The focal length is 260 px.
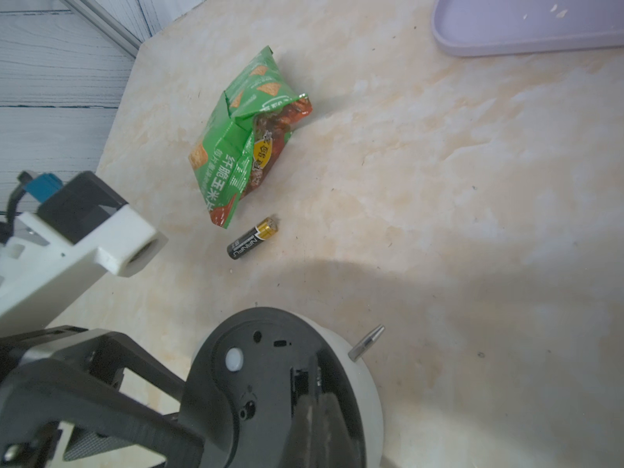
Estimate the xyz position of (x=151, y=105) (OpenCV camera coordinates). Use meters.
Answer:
(-0.262, -0.194, 0.445)

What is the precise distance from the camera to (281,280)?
206mm

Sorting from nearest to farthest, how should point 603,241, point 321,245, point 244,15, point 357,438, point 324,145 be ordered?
1. point 357,438
2. point 603,241
3. point 321,245
4. point 324,145
5. point 244,15

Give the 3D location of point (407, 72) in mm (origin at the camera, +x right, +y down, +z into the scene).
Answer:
(71, -111, 199)

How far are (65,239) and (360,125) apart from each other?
193 mm

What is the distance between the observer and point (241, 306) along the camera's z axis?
0.221m

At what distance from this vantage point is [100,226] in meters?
0.132

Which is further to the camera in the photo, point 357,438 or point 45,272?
point 45,272

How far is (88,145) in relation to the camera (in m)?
0.545

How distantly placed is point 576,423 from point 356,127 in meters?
0.200

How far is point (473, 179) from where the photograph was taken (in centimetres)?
15.3

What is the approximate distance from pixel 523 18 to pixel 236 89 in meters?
0.201

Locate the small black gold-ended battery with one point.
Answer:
(252, 242)

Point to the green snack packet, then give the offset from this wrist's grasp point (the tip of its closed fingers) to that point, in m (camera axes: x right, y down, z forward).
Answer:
(248, 134), offset (-0.050, -0.124, 0.109)

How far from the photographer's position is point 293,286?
198mm

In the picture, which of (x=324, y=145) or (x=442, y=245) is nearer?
(x=442, y=245)

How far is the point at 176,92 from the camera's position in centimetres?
40.8

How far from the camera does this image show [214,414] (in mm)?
134
